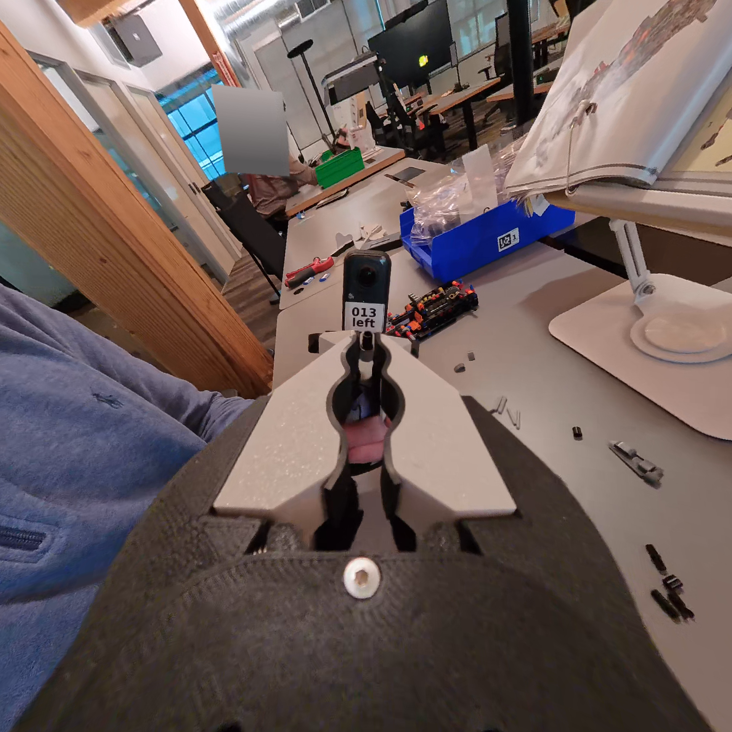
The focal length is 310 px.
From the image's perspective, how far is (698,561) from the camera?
0.719 ft

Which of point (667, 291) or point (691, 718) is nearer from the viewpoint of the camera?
point (691, 718)

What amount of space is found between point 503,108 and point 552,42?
391.2 centimetres

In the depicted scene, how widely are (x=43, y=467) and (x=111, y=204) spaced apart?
582mm

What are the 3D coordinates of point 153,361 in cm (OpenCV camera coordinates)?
(-174.5, -3.3, 252.1)

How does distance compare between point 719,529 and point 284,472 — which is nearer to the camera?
point 284,472

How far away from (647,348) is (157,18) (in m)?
6.990

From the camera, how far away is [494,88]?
3.661 metres

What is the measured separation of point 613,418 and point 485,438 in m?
0.320

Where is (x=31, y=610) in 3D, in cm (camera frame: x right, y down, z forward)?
(-21.1, 15.4, 19.3)

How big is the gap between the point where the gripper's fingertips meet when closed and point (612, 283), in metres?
0.466

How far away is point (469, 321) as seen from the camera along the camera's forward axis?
1.647 feet

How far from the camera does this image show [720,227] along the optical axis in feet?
0.708

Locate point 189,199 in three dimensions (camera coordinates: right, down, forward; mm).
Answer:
(-2581, -2425, 4486)

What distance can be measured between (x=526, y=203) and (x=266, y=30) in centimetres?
703.2

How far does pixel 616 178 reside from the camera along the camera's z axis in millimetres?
272

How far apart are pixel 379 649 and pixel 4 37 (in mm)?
964

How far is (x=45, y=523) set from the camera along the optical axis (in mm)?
215

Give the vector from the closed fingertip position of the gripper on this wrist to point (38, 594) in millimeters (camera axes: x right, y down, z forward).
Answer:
(-215, 165, 49)

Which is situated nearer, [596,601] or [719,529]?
[596,601]

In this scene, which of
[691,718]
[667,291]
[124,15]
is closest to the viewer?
[691,718]

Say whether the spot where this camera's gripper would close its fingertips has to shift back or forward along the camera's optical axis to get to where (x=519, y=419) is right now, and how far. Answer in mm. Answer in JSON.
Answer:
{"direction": "forward", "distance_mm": 196}

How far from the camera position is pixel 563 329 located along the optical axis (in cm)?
41.2

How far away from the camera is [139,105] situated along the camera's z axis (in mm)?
4195

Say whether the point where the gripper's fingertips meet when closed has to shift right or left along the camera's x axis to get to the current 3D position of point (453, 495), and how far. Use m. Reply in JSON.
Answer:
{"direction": "right", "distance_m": 0.018}

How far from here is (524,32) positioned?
0.788 metres

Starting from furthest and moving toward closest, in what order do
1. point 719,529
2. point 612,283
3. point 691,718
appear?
point 612,283 → point 719,529 → point 691,718
